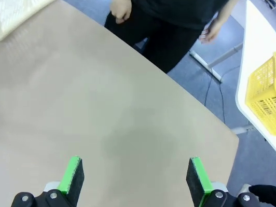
### distance camera the white side table located at (255, 52)
[a] 0.91 meters [b] 1.51 meters
[a] 0.91 meters

### Say whether the spot at (25, 196) is located less than 0.13 meters from the camera that shot this.
[a] Yes [b] No
[a] Yes

### What is the depth value of the spot at (195, 87)?
[a] 0.94 meters [b] 0.26 meters [c] 1.80 meters [d] 0.49 meters
[c] 1.80 meters

### Q: distance between the white side table located at (255, 52) and the spot at (245, 148)?
[a] 1.38 meters [b] 0.73 meters
[a] 1.38 meters

### Give me the depth of the spot at (260, 157).
[a] 1.97 meters [b] 3.06 meters [c] 4.74 meters
[a] 1.97 meters

### What's the z-distance of the spot at (0, 118) from the camera?
[a] 0.35 meters [b] 0.67 meters [c] 1.29 meters [d] 0.18 meters
[a] 0.35 meters

